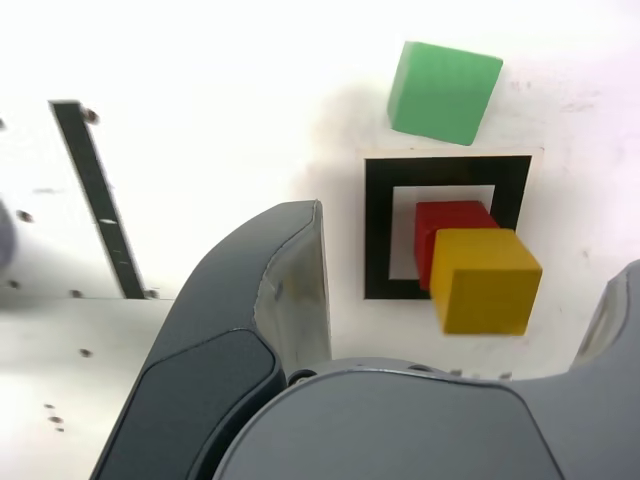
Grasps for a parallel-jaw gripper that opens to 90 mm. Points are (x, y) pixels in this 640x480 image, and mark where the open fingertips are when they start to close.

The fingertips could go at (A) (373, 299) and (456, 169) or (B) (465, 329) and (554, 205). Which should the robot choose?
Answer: B

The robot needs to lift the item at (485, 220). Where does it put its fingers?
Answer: [[393, 277], [562, 247]]

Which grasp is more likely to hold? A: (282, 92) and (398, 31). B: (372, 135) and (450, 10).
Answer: B

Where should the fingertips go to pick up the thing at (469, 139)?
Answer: [[372, 112], [495, 52]]

